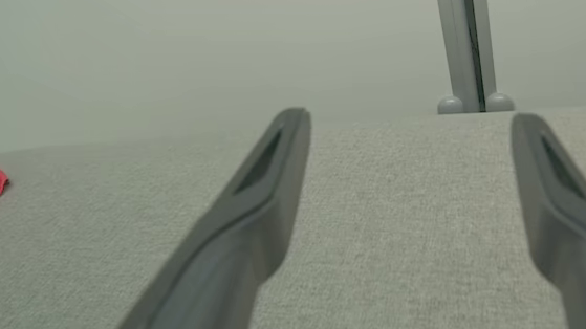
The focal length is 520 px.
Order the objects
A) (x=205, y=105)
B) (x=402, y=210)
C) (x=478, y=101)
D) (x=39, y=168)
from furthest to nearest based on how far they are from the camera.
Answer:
(x=205, y=105), (x=478, y=101), (x=39, y=168), (x=402, y=210)

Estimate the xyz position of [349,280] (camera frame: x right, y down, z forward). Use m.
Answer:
(0.031, 0.061, 0.281)

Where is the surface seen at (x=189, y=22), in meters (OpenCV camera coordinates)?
(-0.153, -0.216, 0.807)

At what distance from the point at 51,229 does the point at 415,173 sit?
27.1cm

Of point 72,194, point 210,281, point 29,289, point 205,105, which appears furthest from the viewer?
point 205,105

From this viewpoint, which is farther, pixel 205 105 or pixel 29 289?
pixel 205 105

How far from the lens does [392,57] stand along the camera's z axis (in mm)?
701

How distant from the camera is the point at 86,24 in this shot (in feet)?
2.911

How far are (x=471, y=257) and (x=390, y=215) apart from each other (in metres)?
0.065

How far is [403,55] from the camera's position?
2.273 feet

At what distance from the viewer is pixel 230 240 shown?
0.264 feet

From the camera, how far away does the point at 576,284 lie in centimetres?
6.9

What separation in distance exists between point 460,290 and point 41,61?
2.999 ft

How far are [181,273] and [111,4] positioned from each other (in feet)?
2.802

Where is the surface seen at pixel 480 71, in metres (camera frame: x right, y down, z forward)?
(0.259, -0.128, 0.675)

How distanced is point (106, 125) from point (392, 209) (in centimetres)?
78.4

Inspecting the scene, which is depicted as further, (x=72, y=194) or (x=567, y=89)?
(x=567, y=89)

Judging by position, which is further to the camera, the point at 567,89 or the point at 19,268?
the point at 567,89

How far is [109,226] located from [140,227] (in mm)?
30

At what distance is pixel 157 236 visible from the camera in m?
0.378

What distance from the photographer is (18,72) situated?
101.2 centimetres

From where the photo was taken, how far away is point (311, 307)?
27.4 cm

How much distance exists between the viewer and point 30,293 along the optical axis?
1.192 ft
